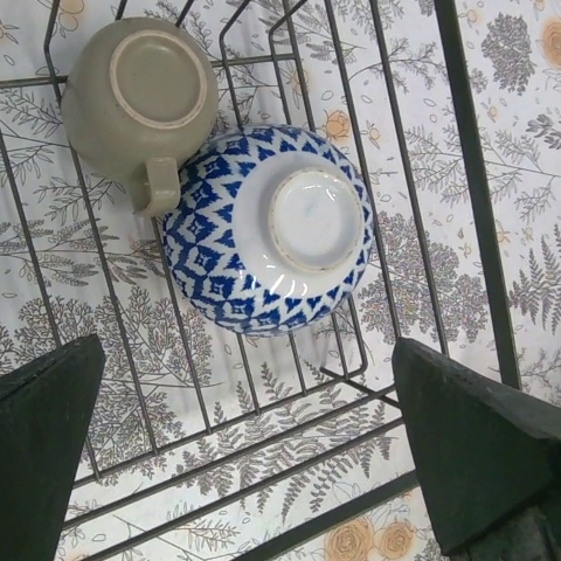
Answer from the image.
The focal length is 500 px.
[request] Which item is closer to the fingertips of the robot's gripper, the grey cup or the dish rack seen at [339, 374]?
[reply] the grey cup
[request] Which vertical direction in the image is the dish rack seen at [339, 374] from the patterned bowl seen at [270, 221]? Answer up or down.
[reply] down
[request] Moving the grey cup toward the patterned bowl seen at [270, 221]: is that a move to the left or to the right in this view?
[reply] right
